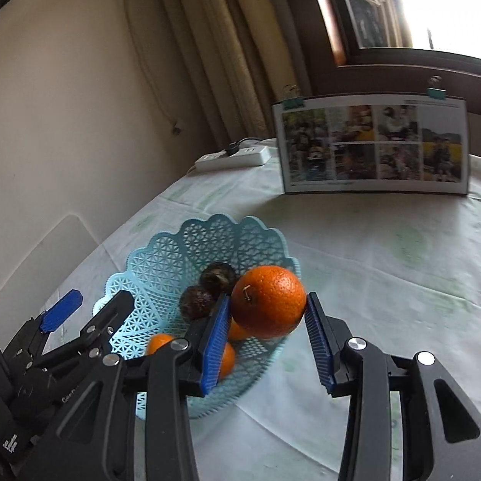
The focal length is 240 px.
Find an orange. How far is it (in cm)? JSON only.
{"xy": [269, 297], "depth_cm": 10.6}
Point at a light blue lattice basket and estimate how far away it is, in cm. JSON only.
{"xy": [158, 273], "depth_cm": 26.2}
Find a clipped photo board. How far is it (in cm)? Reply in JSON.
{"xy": [403, 143], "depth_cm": 26.7}
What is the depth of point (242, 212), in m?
0.36
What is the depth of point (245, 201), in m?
0.38
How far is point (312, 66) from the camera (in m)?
0.62
